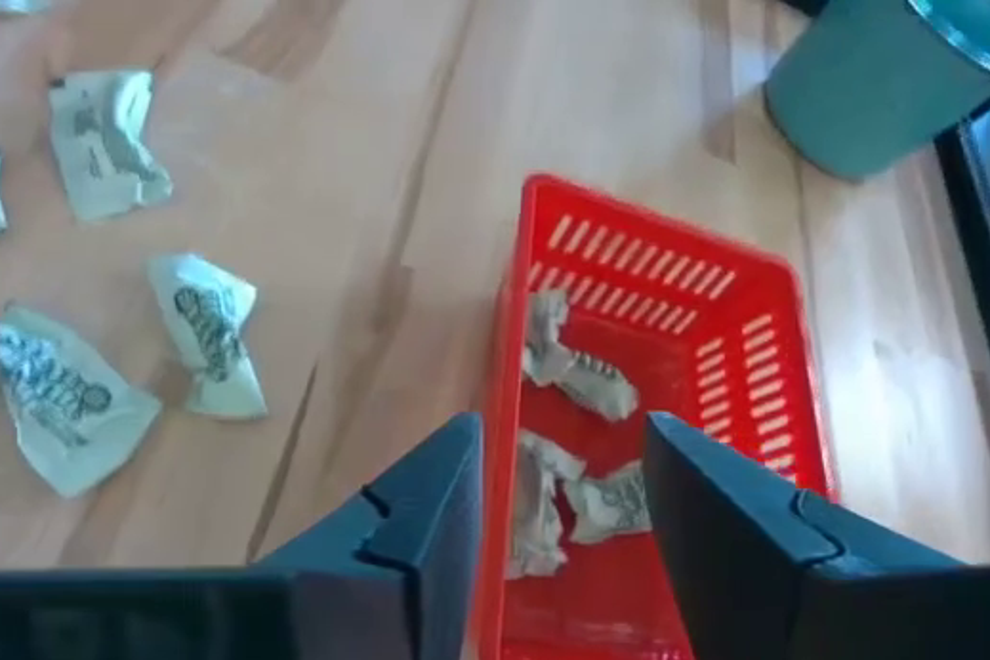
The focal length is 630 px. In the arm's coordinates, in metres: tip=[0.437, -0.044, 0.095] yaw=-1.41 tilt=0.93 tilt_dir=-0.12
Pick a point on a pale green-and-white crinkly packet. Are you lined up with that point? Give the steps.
Pale green-and-white crinkly packet: at (115, 180)
Where the gripper would land if lowered vertically: (490, 513)
Gap right in the image ≈ -0.118 m
Gap up in the image ≈ 0.107 m
Image right, in the arm's axes = (cos(yaw), sin(yaw)) = (cos(-1.41), sin(-1.41)) = (0.160, -0.987)
Image up, in the arm's axes = (-sin(yaw), cos(yaw)) = (0.987, 0.160)
Move = gap right × image right + gap up × image up = -0.118 × (0.160, -0.987) + 0.107 × (0.987, 0.160) = (0.087, 0.134) m
Target = tip + move = (0.437, -0.044) + (0.087, 0.134) = (0.524, 0.090) m
Distance to move = √(0.087² + 0.134²) = 0.160 m
Lined up (within 0.02 m)? 0.160 ≥ 0.02, so no
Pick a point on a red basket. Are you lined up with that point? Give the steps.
Red basket: at (683, 298)
Where the gripper would land if lowered vertically: (490, 513)
Gap right in the image ≈ 0.087 m
Gap up in the image ≈ 0.098 m
Image right, in the arm's axes = (cos(yaw), sin(yaw)) = (cos(-1.41), sin(-1.41)) = (0.160, -0.987)
Image up, in the arm's axes = (-sin(yaw), cos(yaw)) = (0.987, 0.160)
Move = gap right × image right + gap up × image up = 0.087 × (0.160, -0.987) + 0.098 × (0.987, 0.160) = (0.111, -0.070) m
Target = tip + move = (0.437, -0.044) + (0.111, -0.070) = (0.548, -0.114) m
Distance to move = √(0.111² + (-0.070)²) = 0.131 m
Lined up (within 0.02 m)? 0.131 ≥ 0.02, so no
